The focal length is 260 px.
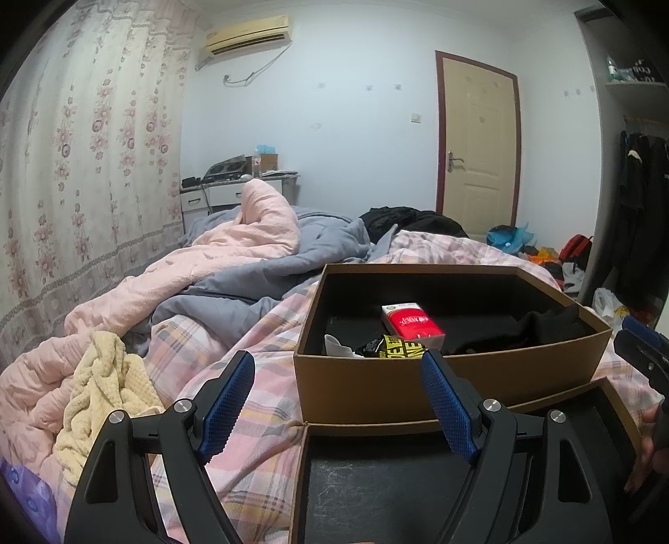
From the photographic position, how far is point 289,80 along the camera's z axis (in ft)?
5.40

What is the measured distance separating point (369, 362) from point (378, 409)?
0.149 ft

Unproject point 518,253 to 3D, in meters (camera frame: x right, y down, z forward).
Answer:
(1.326, -0.213, 1.541)

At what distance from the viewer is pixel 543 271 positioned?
0.54 m

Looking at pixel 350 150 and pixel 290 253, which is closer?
pixel 290 253

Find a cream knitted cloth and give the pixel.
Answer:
[100,401]

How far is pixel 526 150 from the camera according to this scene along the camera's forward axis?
1695 millimetres

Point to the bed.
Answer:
[259,377]

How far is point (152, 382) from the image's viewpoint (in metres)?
0.24

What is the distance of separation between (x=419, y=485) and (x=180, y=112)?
2.36 meters

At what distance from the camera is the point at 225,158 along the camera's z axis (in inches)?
75.90

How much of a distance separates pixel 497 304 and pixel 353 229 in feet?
1.40

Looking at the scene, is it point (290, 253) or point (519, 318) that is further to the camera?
point (290, 253)

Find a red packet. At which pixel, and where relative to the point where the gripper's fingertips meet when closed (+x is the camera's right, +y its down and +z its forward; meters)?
(412, 322), offset (0.093, 0.014, 0.176)

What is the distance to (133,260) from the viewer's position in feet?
3.98

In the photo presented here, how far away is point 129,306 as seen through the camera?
12.20 inches

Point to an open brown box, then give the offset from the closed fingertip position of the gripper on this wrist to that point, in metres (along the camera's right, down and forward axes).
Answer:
(390,388), offset (0.037, 0.037, 0.032)

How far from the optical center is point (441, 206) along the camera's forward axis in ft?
6.83

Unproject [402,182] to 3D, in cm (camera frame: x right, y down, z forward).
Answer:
(55.6, -85.3, 202.0)

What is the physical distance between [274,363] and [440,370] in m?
0.20
